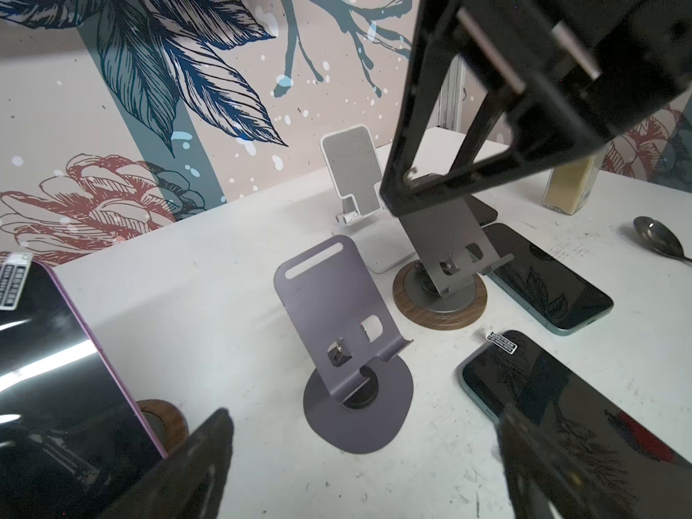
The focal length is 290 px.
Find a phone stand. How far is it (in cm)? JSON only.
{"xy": [362, 208], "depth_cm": 34.3}
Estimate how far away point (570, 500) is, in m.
0.062
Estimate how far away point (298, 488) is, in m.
0.186
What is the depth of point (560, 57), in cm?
6.8
